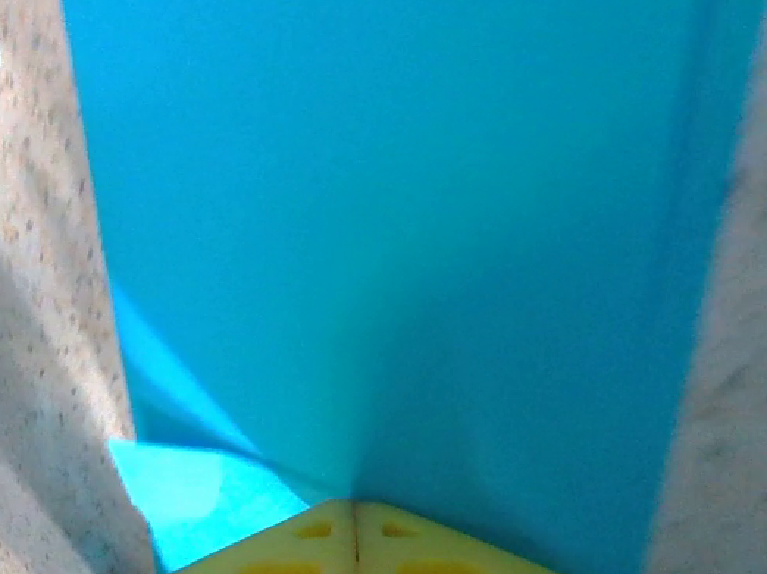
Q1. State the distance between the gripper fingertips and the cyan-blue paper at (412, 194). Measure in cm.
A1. 5.4

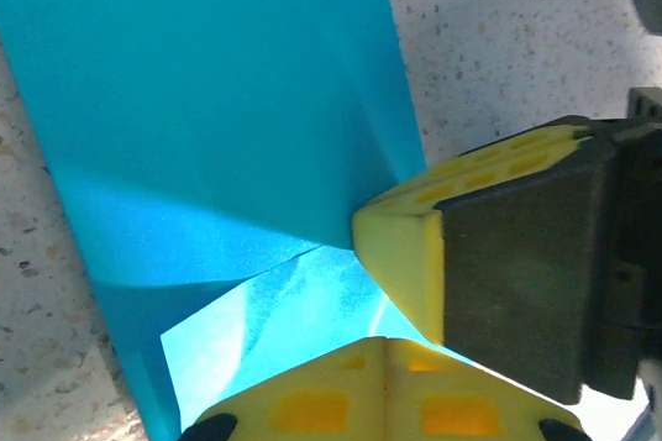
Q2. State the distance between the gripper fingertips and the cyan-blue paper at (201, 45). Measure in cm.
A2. 8.4

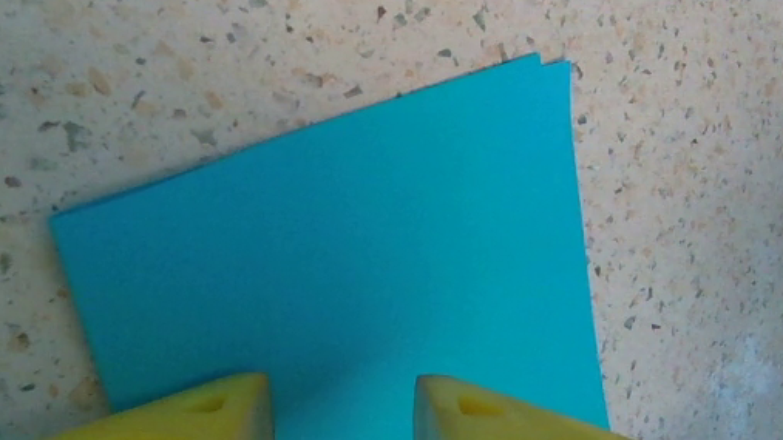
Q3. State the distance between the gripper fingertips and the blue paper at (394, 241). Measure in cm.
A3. 2.9

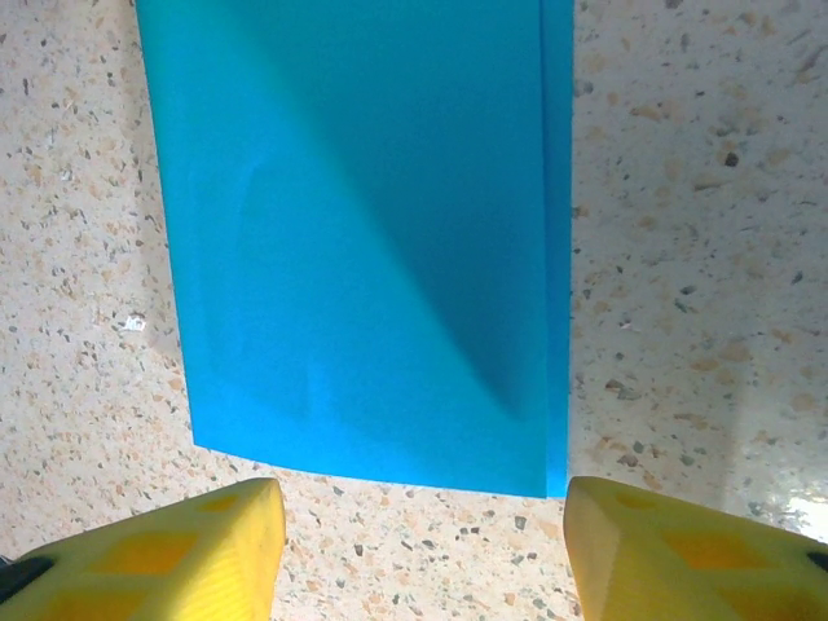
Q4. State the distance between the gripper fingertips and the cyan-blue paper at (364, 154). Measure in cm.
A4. 7.0

